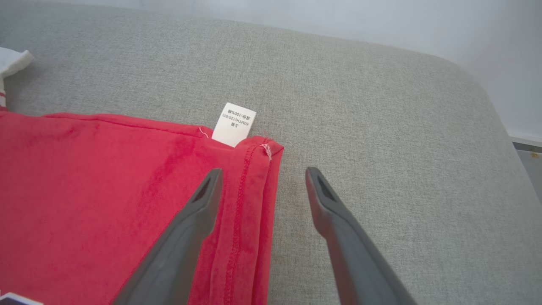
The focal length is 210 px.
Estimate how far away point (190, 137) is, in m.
0.17
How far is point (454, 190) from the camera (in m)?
0.19
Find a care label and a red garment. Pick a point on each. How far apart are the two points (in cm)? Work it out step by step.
Care label: pixel (236, 120), depth ≈ 16.7 cm
Red garment: pixel (104, 172), depth ≈ 15.0 cm
Gap in the image plane ≈ 10.4 cm
Depth gap = 16.7 − 15.0 = 1.7 cm
Total distance = √(gap in the image plane² + depth gap²) = √(10.4² + 1.7²) = 10.5 cm
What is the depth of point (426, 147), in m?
0.20
